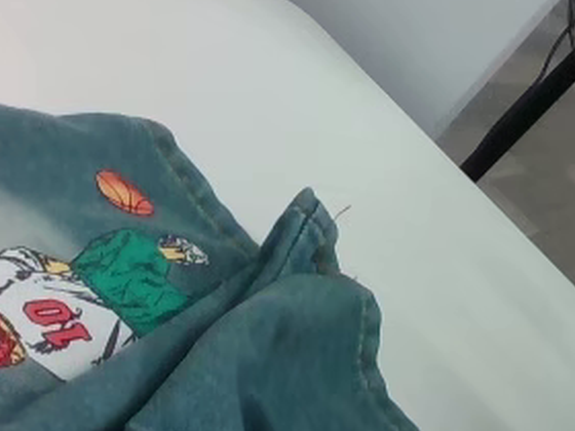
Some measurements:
**At what distance from the camera does point column 436, row 115 appear?
1. 95.3 centimetres
2. 55.7 centimetres**
1

**For point column 487, row 286 and point column 107, row 337, whose distance to the camera is larger?
1. point column 107, row 337
2. point column 487, row 286**
2

**Is the distance from the camera to point column 551, row 317 greater than the distance to point column 93, row 27?
1. Yes
2. No**
1

**From the camera, how far is point column 510, row 378?
1. 32.5 centimetres
2. 65.1 centimetres**
2

**How far back from the lens is point column 27, row 9?
1. 22.7 centimetres
2. 62.4 centimetres
3. 37.6 centimetres
4. 103.5 centimetres**
2

**Roughly how far is point column 487, row 286 from point column 510, row 378 in the actual scene?
1. 3.1 centimetres
2. 5.6 centimetres
3. 18.0 centimetres
4. 10.0 centimetres**
4

